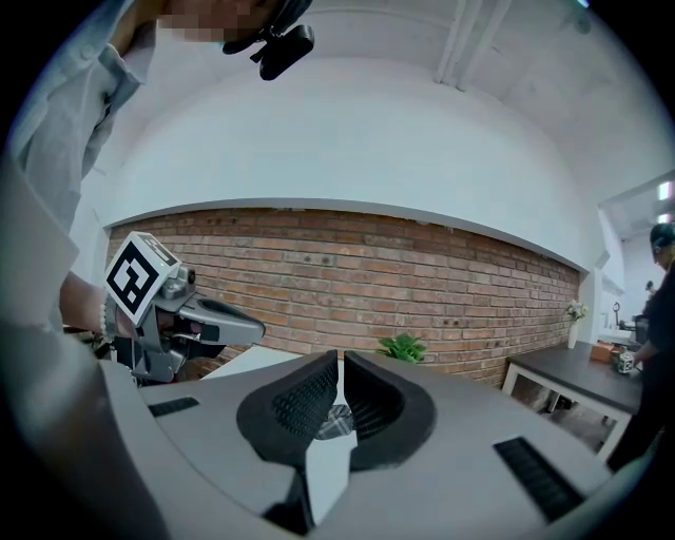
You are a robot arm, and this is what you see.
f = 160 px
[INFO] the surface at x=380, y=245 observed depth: 73.8 cm
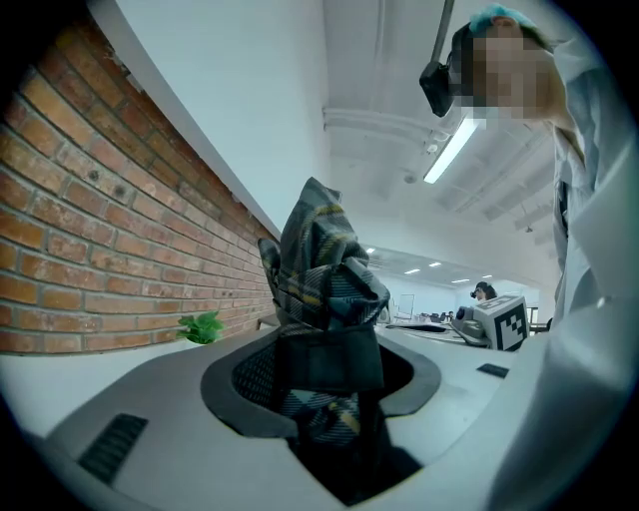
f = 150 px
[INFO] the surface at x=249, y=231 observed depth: 88.2 cm
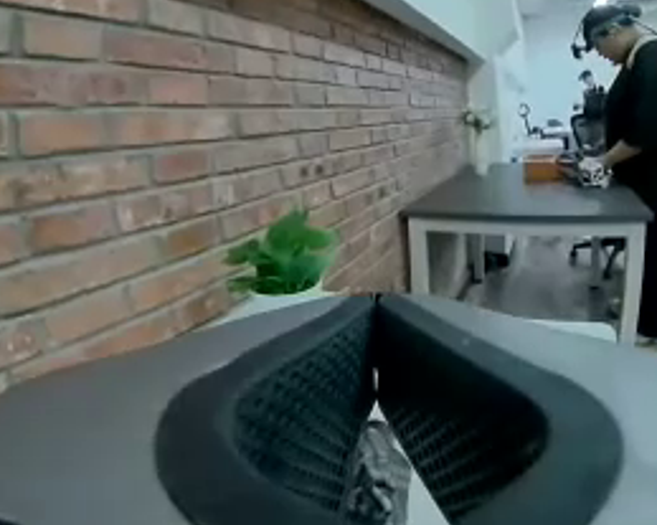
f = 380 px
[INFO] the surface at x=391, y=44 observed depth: 120.8 cm
